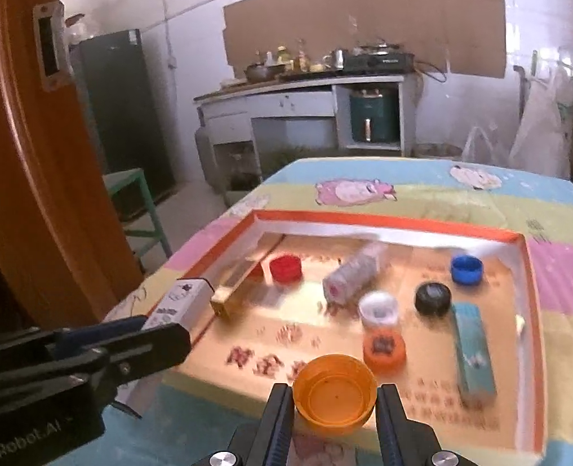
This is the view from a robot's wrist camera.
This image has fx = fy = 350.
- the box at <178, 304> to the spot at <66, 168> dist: 0.238 metres
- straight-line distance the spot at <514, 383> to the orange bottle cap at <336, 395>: 0.148 metres
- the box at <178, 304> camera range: 0.168 metres
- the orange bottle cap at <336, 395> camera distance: 0.116 metres
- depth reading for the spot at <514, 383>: 0.176 metres
